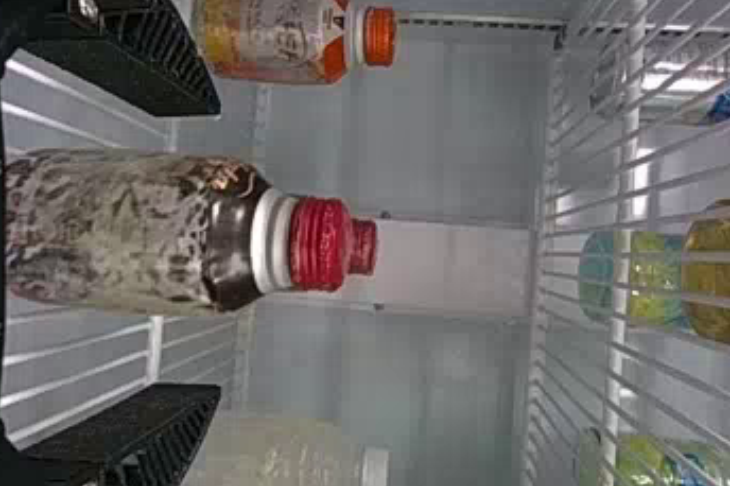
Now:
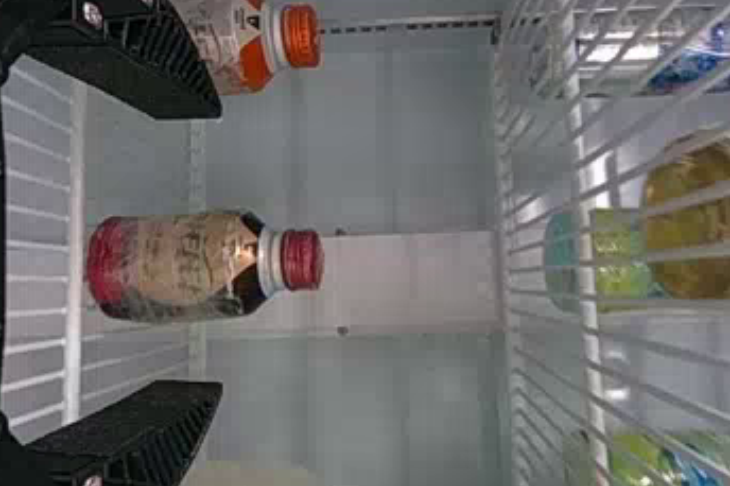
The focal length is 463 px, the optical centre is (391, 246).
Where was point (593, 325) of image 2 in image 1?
[619, 340]
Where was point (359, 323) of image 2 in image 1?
[394, 302]
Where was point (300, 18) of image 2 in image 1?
[382, 20]
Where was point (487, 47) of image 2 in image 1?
[549, 51]
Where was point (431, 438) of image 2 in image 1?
[449, 413]
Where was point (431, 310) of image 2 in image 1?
[464, 298]
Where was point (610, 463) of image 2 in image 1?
[617, 462]
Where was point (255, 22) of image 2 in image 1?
[340, 22]
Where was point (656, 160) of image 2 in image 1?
[702, 211]
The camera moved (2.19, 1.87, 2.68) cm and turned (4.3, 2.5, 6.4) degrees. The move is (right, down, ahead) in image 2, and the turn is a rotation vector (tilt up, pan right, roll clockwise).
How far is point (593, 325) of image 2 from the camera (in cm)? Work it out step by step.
Match in image 1: (619, 340)
Lens distortion: small
Without the rotation = (619, 340) rotated by (-4.3, -2.5, -6.4) degrees = (609, 349)
Disparity in y = 349 − 325 = 24 px
Pixels from centre = 349 − 246 = 103 px
Depth = (focal length × move down − pixels from centre × move ahead) ÷ disparity = (463 × 1.87 − 103 × 2.68) ÷ 24 = (865.81 − 276.04) ÷ 24 = 589.77 ÷ 24 = 24.6 cm
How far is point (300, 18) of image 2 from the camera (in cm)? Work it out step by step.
Match in image 1: (382, 20)
Lens distortion: small
Without the rotation = (382, 20) rotated by (-4.3, -2.5, -6.4) degrees = (340, 64)
Disparity in y = 64 − 18 = 46 px
Pixels from centre = 64 − 246 = -182 px
Depth = (focal length × move down − pixels from centre × move ahead) ÷ disparity = (463 × 1.87 − (-182) × 2.68) ÷ 46 = (865.81 − (-487.76)) ÷ 46 = 1353.57 ÷ 46 = 29.4 cm
